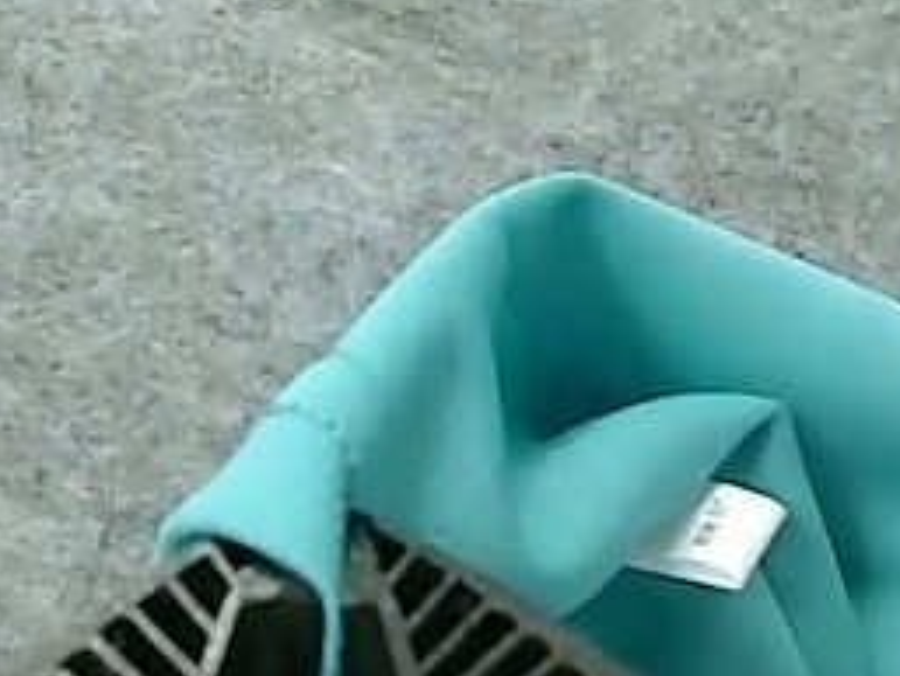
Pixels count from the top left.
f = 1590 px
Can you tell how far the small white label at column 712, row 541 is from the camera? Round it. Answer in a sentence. In camera coordinates, the small white label at column 712, row 541 has a depth of 17 centimeters.
